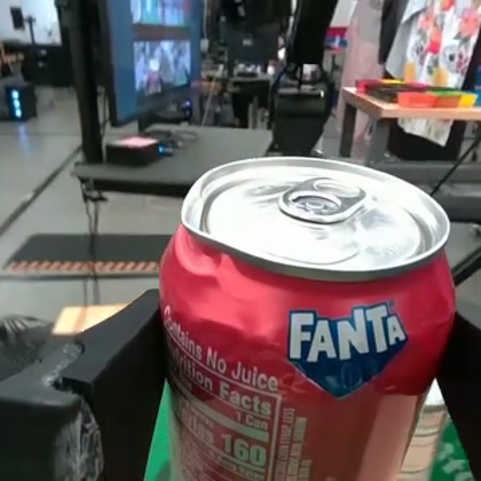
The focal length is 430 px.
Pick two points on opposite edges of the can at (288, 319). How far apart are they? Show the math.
Real size ≈ 5.6 cm
Edge pixels: (163, 319), (452, 319)
Size in the image = 452 - 163 = 289 px
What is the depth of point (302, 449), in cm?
8.0
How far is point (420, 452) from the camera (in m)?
0.280
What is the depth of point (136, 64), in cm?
104.0
